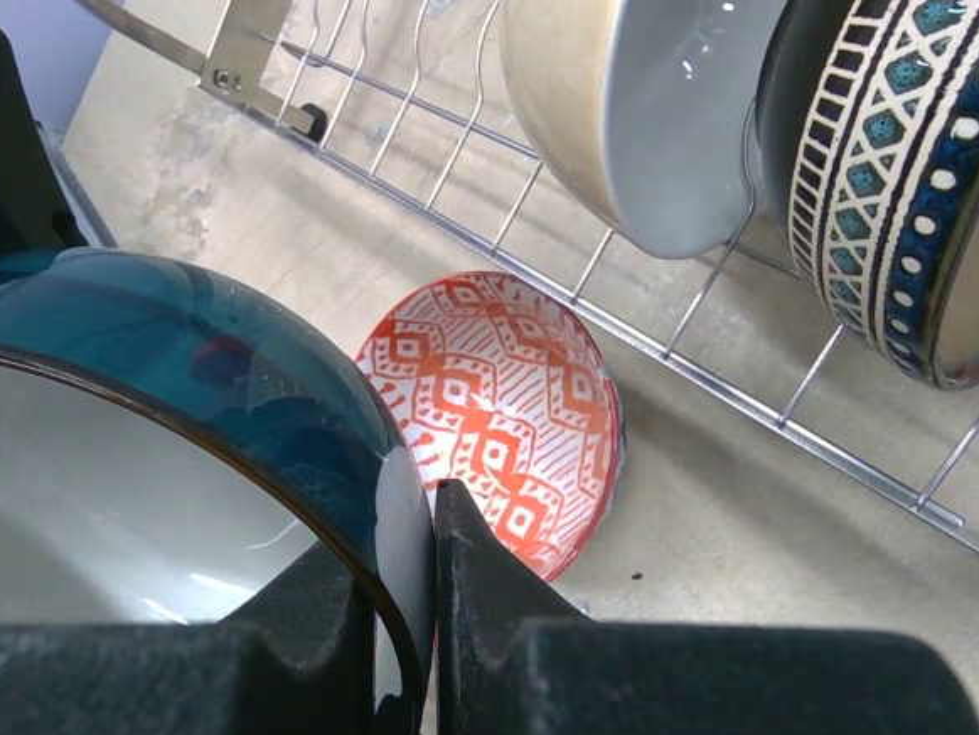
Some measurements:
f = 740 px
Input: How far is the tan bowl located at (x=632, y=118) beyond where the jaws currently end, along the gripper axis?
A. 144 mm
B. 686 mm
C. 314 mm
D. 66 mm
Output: D
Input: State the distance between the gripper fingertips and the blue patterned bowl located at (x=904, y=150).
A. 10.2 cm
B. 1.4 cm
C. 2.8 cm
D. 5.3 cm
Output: A
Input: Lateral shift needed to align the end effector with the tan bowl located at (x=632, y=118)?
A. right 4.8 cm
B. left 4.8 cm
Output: A
